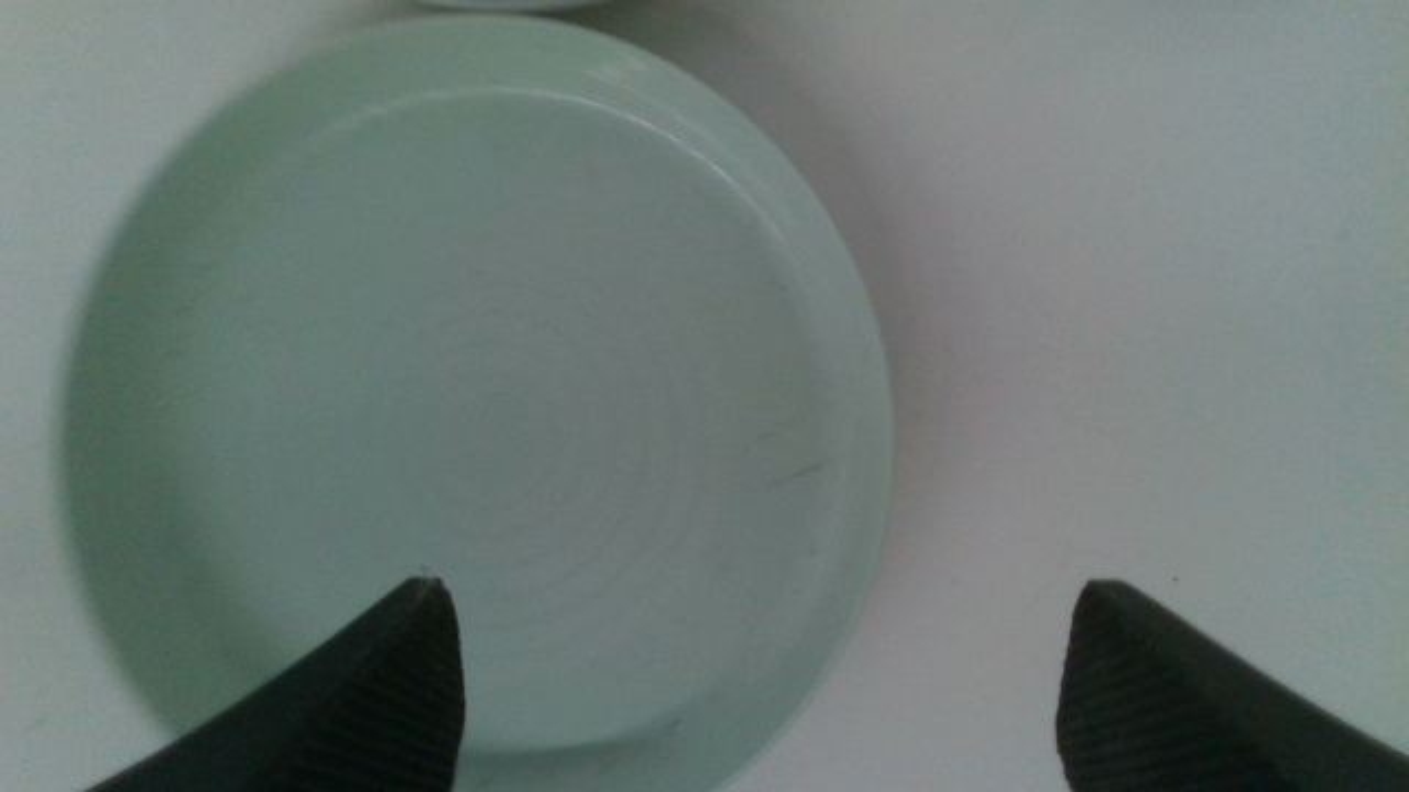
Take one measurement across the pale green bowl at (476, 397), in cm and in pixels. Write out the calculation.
Actual span: about 19.1 cm
Edge pixels: (62, 403), (890, 403)
Span in the image = 890 - 62 = 828 px
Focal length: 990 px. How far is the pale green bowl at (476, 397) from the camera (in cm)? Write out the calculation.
Distance = focal length * actual span / span in the image = 990 * 19.1 / 828 = 22.8 cm
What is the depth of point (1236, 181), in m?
0.23
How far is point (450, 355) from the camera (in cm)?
23.7
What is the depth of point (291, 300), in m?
0.24
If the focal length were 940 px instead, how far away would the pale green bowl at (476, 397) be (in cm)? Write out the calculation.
Distance = focal length * actual span / span in the image = 940 * 19.1 / 828 = 21.7 cm
